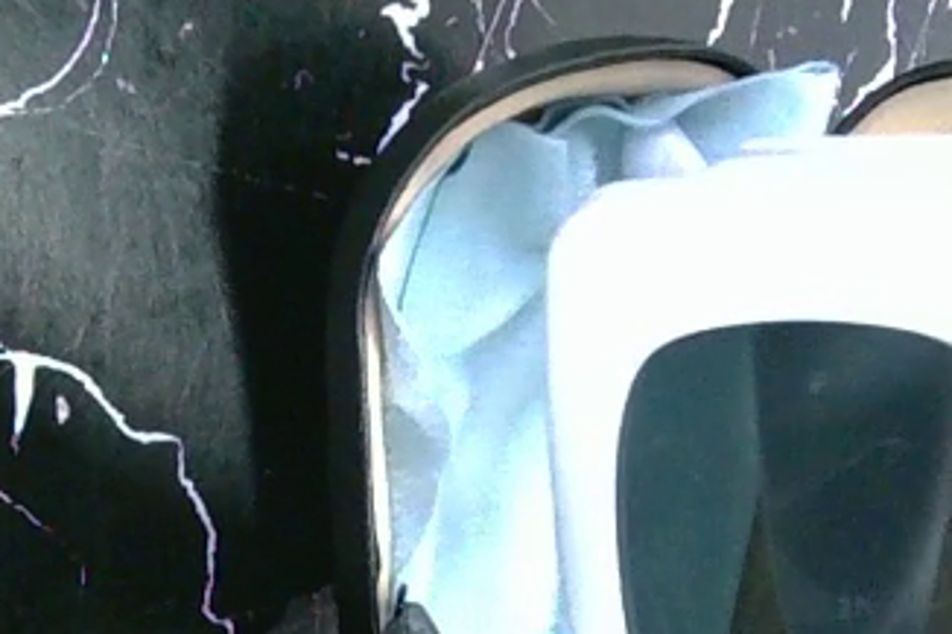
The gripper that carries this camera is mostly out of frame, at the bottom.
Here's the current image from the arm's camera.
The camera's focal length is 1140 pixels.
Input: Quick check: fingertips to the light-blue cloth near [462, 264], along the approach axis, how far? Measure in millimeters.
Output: 14 mm
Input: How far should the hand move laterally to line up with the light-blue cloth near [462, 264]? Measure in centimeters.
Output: Right: 1.1 cm
